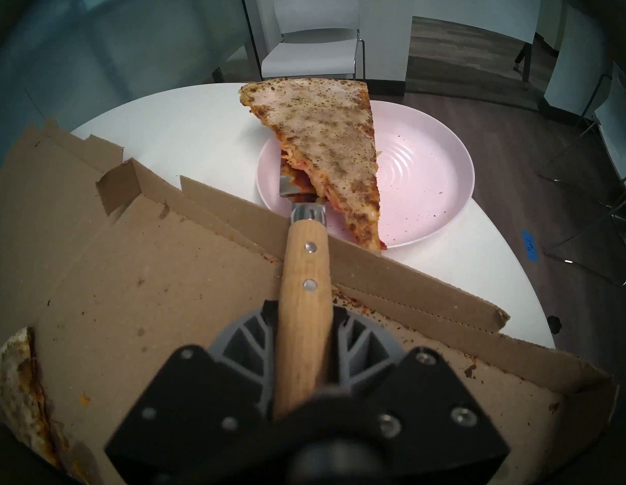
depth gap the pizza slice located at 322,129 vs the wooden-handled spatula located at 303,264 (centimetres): 8.0
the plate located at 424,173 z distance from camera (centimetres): 21.8
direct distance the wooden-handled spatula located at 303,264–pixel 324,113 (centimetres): 16.3
